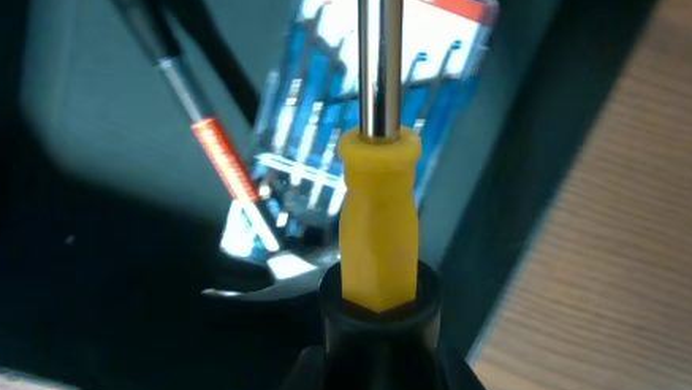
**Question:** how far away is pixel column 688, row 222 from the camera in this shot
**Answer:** Estimated at 22.1 cm.

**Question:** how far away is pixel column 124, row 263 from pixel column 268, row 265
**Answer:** Estimated: 6.8 cm.

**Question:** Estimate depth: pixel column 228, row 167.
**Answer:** Pixel column 228, row 167 sits about 20.5 cm away.

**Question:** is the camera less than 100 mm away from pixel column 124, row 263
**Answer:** Nope.

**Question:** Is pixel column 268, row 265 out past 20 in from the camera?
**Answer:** Nope.

